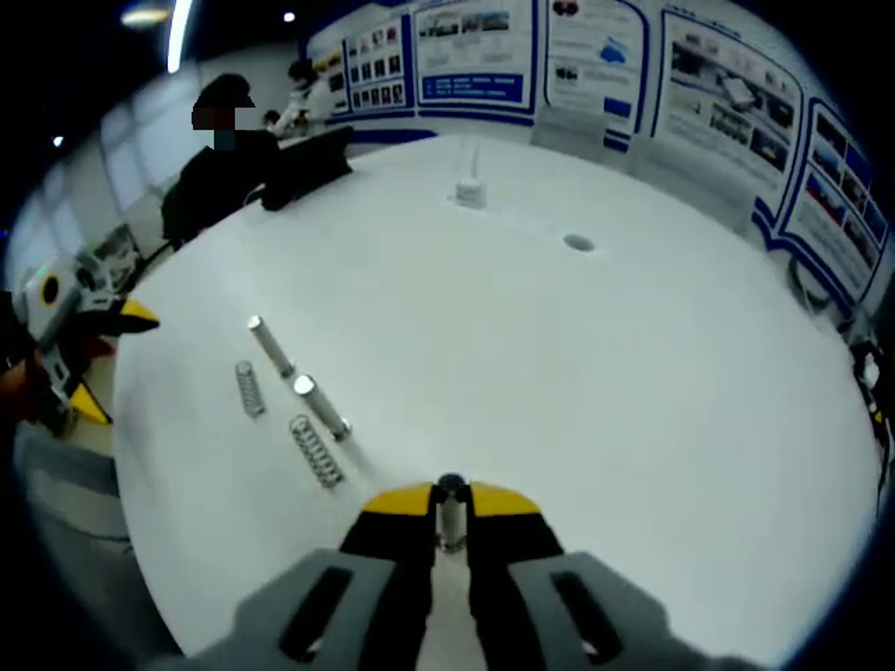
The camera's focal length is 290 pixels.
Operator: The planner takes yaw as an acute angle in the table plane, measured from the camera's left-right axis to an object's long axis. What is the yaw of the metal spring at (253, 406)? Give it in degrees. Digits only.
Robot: 53
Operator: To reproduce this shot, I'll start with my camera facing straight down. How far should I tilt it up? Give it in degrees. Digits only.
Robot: 42
